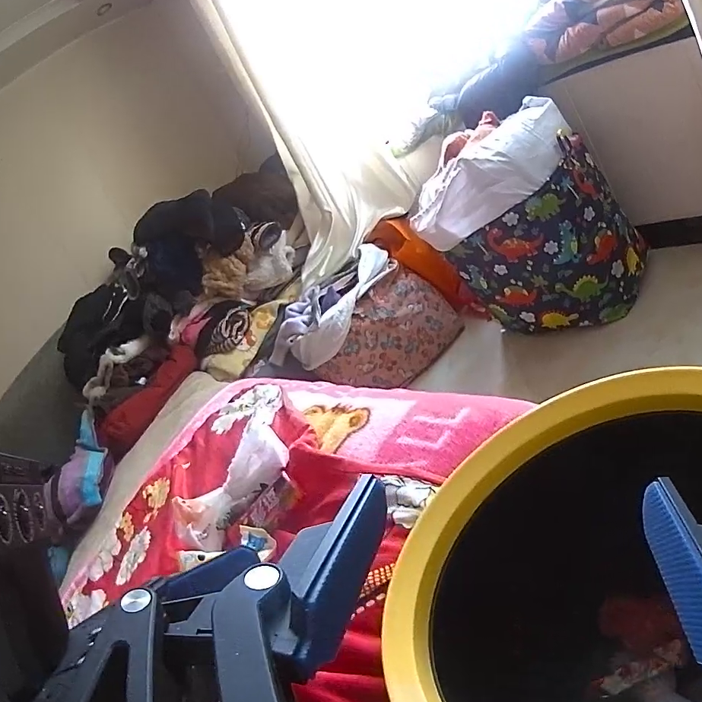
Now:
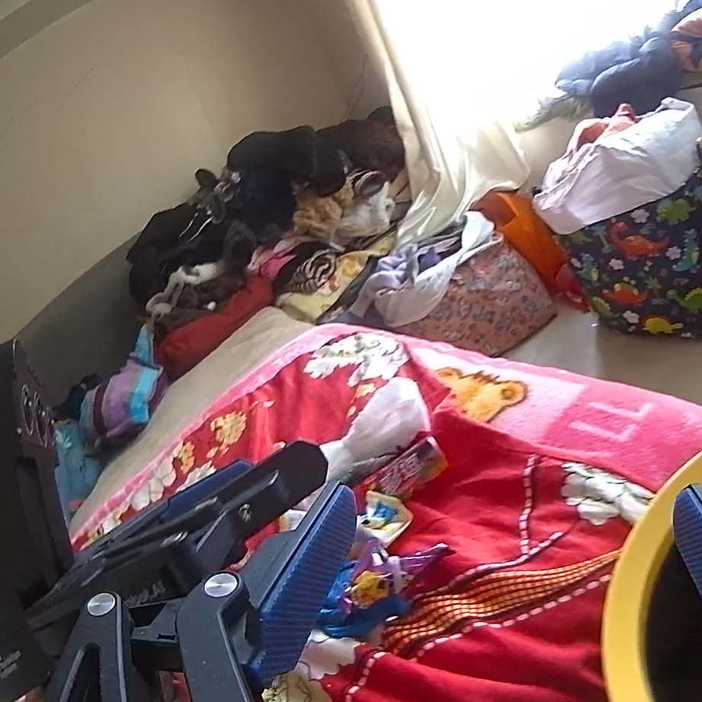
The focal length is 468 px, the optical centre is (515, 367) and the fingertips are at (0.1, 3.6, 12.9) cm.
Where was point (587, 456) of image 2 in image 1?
[403, 467]
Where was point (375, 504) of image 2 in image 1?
[246, 536]
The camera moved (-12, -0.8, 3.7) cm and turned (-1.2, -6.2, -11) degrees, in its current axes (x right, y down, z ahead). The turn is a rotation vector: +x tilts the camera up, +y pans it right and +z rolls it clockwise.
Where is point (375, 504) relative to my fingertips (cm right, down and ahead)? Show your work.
Match in image 1: (246, 536)
Lens distortion: too large to triangulate
Depth by eye ~ 34.9 cm
Right of the camera ~ -11.1 cm
Down from the camera ~ 10.9 cm
Offset = (right, down, depth) - fingertips = (-11.1, 10.9, 34.9) - (0.1, 3.6, 12.9) = (-11.2, 7.3, 22.0) cm
Is that point where the fingertips would close? no
